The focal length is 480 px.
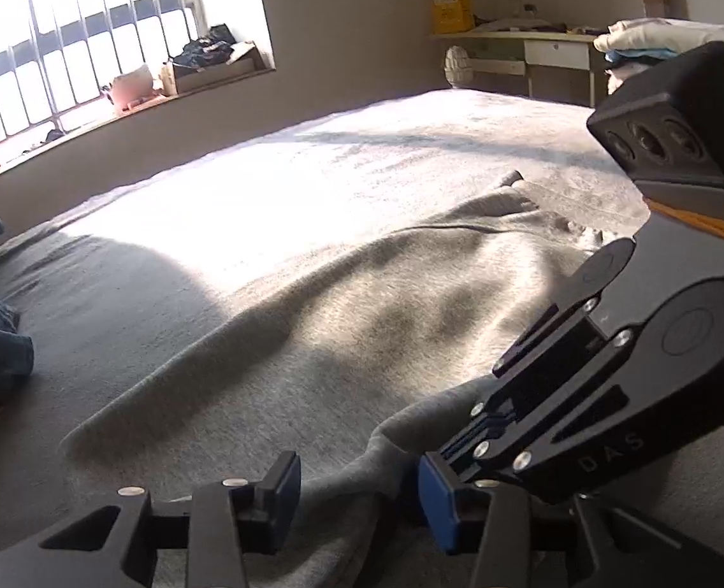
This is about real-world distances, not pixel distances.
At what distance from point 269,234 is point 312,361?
0.278 metres

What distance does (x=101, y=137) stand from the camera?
146.9cm

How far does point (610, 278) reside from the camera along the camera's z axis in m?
0.174

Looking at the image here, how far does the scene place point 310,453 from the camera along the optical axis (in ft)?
0.783

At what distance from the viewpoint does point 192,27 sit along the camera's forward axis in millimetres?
2056

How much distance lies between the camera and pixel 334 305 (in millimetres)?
337

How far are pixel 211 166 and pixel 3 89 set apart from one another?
174.7cm

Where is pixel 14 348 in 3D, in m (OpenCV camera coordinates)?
(-0.338, 0.042, 0.372)

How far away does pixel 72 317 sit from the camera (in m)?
0.480

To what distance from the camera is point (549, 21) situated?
5.819 feet

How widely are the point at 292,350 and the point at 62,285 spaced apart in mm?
460

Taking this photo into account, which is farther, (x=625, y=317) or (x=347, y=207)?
(x=347, y=207)

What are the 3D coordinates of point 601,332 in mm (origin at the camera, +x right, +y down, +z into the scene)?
(83, 11, 150)

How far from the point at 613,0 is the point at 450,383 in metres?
2.049

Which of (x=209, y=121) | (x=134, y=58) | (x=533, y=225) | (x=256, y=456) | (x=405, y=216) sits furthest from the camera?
(x=134, y=58)

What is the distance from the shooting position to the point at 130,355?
381 mm

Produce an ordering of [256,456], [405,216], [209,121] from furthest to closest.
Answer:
[209,121]
[405,216]
[256,456]

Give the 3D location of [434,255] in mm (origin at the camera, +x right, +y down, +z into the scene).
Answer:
(58, -32, 383)

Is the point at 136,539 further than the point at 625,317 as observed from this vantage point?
No

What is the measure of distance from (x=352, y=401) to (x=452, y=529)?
0.570 ft

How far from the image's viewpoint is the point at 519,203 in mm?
422

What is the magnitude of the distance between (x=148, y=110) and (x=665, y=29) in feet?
5.262

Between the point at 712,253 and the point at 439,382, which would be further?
the point at 439,382
